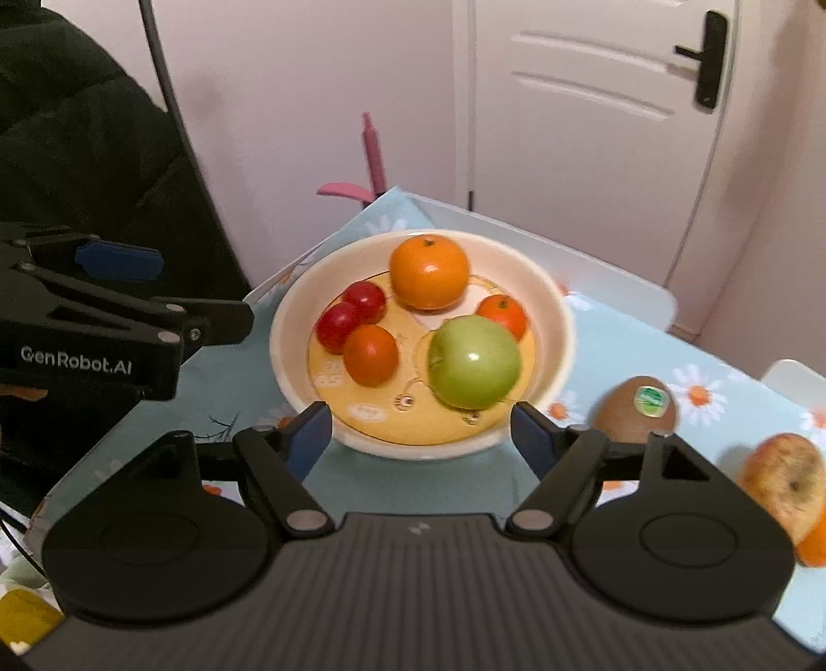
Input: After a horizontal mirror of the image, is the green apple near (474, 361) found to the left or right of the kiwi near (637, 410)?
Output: right
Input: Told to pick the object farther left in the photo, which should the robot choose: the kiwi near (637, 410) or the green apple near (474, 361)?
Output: the green apple
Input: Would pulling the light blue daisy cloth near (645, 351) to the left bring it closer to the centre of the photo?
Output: yes
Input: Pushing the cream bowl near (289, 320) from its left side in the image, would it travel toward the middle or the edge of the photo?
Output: the middle
